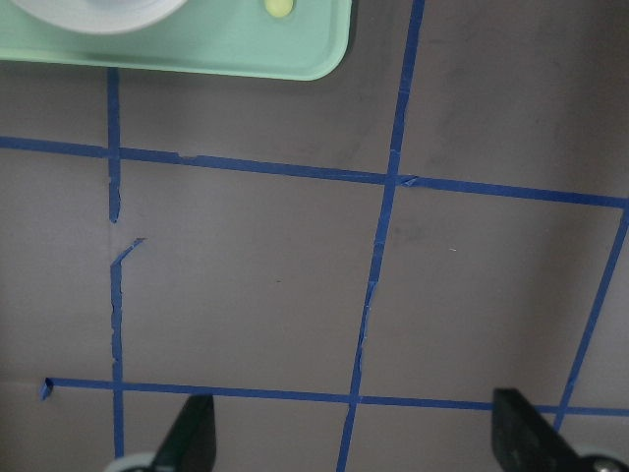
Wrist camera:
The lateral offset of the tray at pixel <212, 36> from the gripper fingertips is 9.7 cm left.
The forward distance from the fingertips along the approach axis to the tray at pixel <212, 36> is 22.3 cm.
